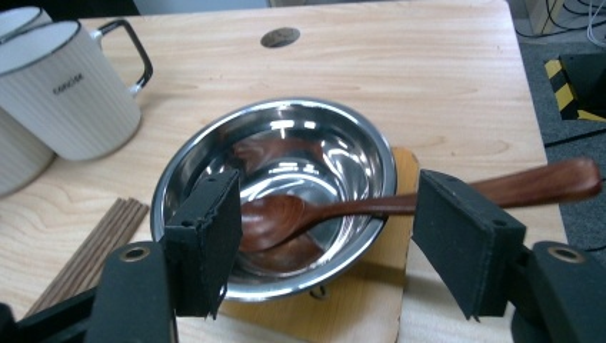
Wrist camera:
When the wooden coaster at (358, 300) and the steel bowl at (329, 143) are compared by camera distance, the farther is the steel bowl.
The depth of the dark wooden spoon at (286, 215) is 18 centimeters.
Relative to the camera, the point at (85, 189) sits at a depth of 27 centimeters.
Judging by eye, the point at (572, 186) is 10 centimeters from the camera.
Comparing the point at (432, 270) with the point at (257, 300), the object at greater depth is the point at (432, 270).
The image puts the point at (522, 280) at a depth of 6 centimeters.
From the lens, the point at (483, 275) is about 7 centimeters away.
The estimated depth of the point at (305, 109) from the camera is 21 centimeters.
